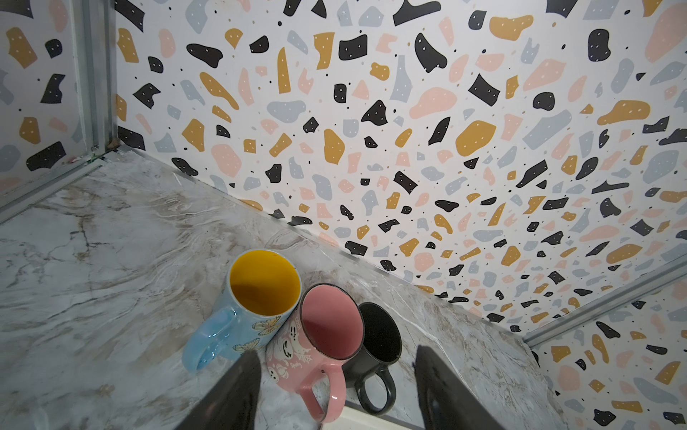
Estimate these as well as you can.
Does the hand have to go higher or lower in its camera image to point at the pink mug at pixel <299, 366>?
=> Down.
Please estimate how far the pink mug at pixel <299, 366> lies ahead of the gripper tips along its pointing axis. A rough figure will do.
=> Approximately 116 millimetres.
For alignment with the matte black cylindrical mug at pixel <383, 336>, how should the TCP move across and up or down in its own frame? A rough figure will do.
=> Right 70 millimetres and down 215 millimetres.
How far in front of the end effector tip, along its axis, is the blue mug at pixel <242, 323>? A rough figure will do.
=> Approximately 119 millimetres.
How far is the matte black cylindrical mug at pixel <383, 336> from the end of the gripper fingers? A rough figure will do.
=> Approximately 299 millimetres.
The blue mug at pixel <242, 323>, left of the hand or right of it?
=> Left.
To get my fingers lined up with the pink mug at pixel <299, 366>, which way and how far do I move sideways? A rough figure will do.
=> Left 43 millimetres.
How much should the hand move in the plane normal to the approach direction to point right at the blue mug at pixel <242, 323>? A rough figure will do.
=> Left 97 millimetres and down 106 millimetres.
